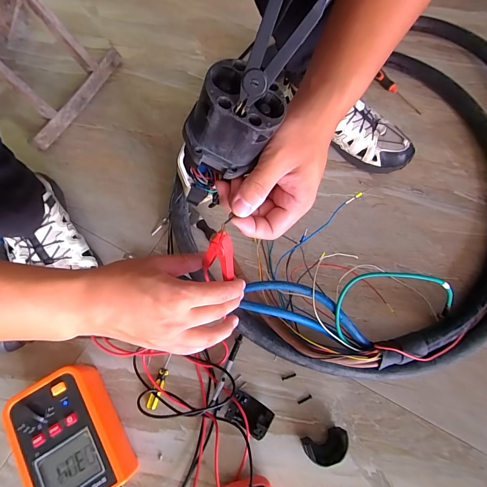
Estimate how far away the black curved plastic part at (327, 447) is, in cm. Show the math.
Opposite edges: (304, 452), (348, 436)
Actual span ≈ 6.2 cm
Span in pixels = sqrt((348 - 304)^2 + (452 - 436)^2) = 47 px
Focal length ≈ 300 px
Depth = focal length * actual span / span in pixels = 300 * 6.2 / 47 = 39.6 cm
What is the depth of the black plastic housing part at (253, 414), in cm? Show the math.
Opposite edges: (230, 402), (269, 428)
Actual span ≈ 6.5 cm
Span in pixels = sqrt((269 - 230)^2 + (428 - 402)^2) = 47 px
Depth = focal length * actual span / span in pixels = 300 * 6.5 / 47 = 41.5 cm
